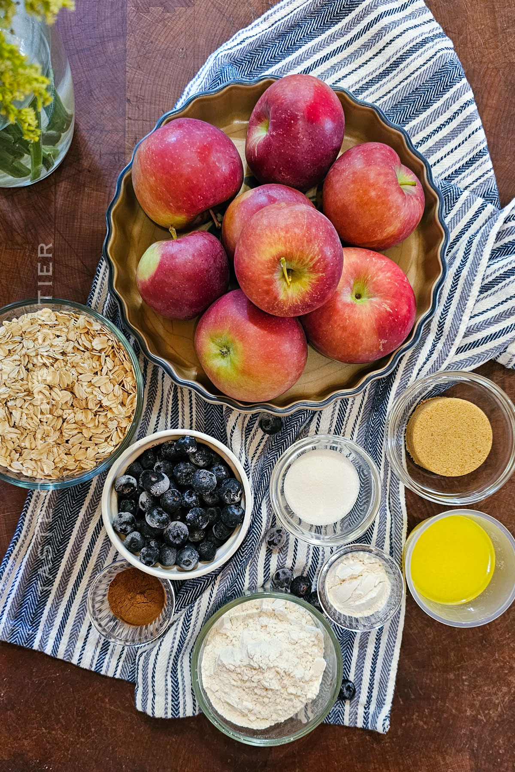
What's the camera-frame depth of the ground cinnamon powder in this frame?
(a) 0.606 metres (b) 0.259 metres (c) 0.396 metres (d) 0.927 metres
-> a
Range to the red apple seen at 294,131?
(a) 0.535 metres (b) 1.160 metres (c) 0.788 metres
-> a
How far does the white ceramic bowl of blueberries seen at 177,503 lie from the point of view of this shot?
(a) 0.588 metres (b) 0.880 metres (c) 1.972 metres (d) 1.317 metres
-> a
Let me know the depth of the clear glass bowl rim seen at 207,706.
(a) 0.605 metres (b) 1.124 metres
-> a
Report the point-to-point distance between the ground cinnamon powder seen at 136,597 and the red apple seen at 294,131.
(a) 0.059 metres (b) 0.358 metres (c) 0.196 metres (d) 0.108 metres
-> b
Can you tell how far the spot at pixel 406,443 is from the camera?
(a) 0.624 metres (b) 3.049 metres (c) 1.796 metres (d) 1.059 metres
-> a
